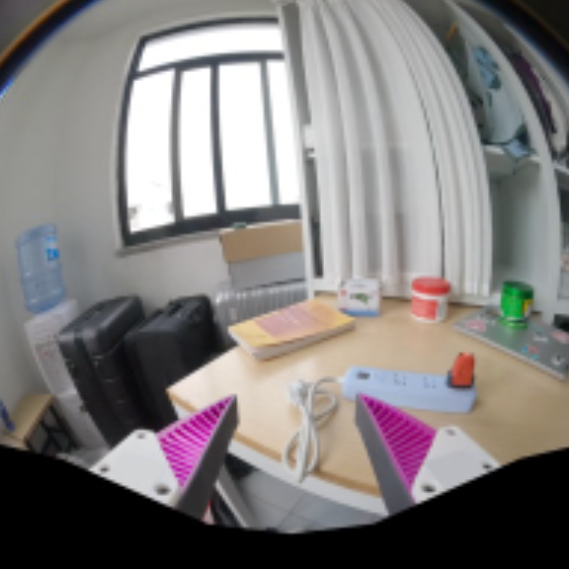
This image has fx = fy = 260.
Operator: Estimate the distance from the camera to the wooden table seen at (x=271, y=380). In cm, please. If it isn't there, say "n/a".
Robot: About 39.2 centimeters.
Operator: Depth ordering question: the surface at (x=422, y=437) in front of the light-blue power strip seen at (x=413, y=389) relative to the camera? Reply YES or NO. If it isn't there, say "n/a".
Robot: YES
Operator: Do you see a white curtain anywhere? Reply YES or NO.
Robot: YES
